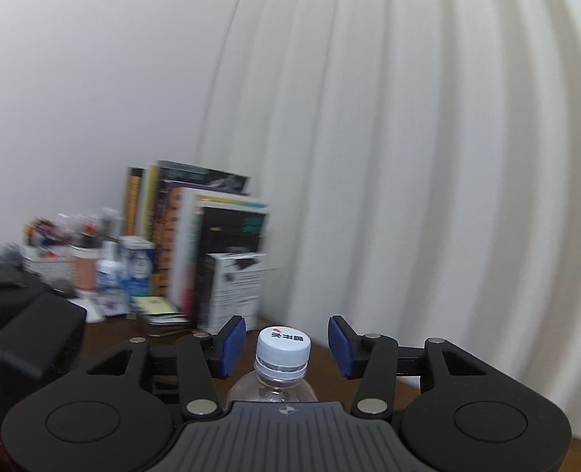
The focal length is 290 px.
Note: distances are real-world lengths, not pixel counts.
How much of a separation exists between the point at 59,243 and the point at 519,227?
0.90 metres

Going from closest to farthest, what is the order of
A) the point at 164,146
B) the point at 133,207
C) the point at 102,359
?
the point at 102,359, the point at 133,207, the point at 164,146

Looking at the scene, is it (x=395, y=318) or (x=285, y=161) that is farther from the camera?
(x=285, y=161)

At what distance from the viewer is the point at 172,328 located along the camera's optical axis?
0.46 meters

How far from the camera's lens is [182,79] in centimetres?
72.8

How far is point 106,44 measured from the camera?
53.6 centimetres

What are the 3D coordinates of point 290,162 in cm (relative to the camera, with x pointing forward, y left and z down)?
(61.7, 0.0, -16.0)

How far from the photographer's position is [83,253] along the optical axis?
462 millimetres

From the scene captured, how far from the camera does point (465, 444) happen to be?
0.04 metres

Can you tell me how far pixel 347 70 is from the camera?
1.743 ft

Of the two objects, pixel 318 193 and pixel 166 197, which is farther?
pixel 318 193

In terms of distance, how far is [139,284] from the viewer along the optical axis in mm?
494

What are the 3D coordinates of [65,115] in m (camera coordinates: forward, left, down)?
(0.517, 0.551, -0.308)

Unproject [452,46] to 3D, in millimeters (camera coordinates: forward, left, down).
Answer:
(402, -301, -363)

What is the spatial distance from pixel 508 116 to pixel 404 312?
40.6 cm

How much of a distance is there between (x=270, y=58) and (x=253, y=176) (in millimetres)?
327

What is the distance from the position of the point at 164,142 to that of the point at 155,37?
0.33 m

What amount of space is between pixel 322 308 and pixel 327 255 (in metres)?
0.11

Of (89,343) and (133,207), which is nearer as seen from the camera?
(89,343)

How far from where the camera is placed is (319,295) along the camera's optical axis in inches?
22.59

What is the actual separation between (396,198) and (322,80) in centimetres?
31.3

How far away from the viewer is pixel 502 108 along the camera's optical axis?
370 mm

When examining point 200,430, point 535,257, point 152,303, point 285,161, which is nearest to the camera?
point 200,430
